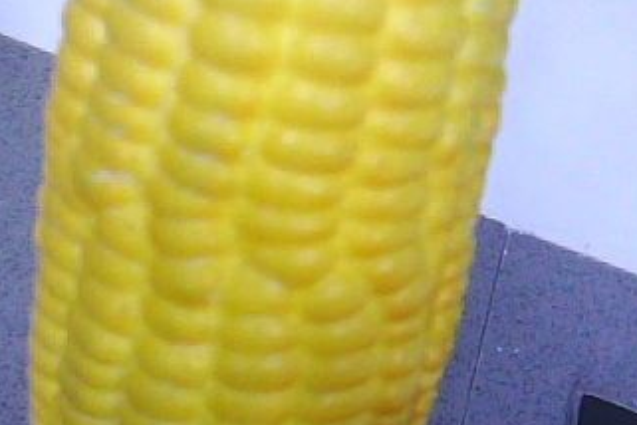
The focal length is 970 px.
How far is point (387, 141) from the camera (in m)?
0.081
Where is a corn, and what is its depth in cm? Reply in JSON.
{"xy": [282, 66], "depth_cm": 7.7}
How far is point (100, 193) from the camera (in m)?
0.085
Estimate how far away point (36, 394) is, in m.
0.106
